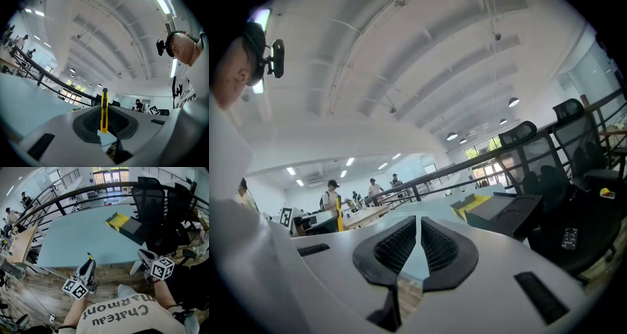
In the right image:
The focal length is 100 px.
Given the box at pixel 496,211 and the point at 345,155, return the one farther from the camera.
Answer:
The point at 345,155.
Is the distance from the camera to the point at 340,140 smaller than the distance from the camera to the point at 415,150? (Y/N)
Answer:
Y.
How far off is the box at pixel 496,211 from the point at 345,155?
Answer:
Roughly 3.01 m.
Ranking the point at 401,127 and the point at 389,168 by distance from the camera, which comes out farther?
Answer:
The point at 389,168 is deeper.
